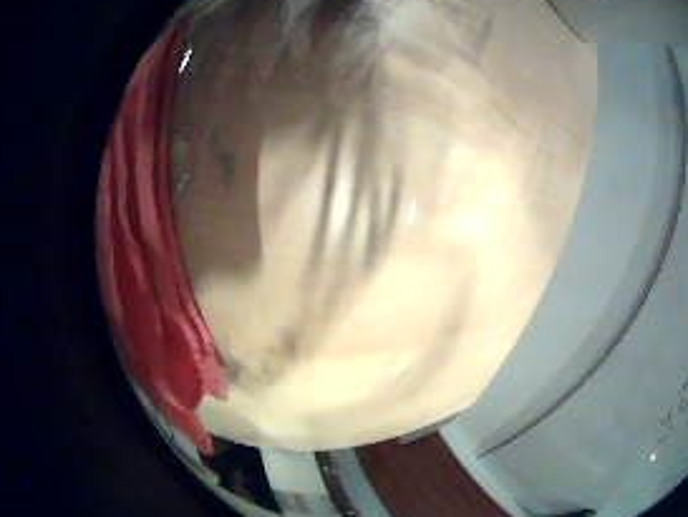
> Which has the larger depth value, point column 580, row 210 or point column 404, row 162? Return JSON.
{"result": "point column 580, row 210"}
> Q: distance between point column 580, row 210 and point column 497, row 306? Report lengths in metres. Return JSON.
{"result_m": 0.558}
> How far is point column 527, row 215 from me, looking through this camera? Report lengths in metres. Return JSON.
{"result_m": 0.082}
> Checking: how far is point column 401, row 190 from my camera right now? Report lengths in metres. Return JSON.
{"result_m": 0.073}
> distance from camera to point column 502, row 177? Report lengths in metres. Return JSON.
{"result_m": 0.070}
